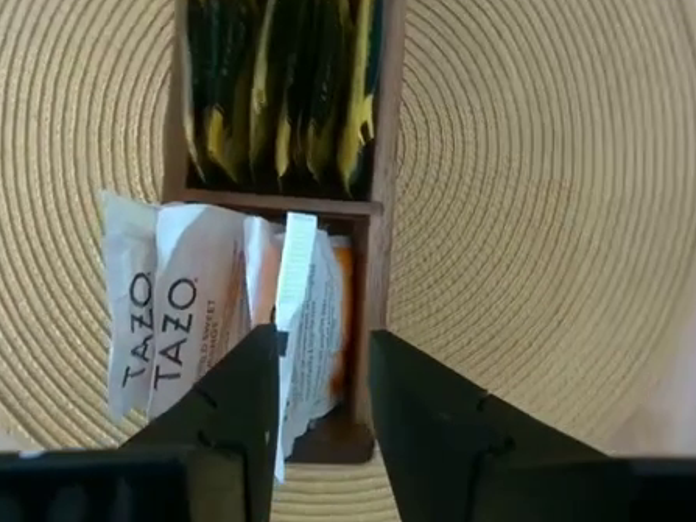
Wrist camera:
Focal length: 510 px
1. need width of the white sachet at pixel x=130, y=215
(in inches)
0.5
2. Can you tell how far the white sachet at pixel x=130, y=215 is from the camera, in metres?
0.145
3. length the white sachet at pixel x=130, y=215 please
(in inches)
2.4
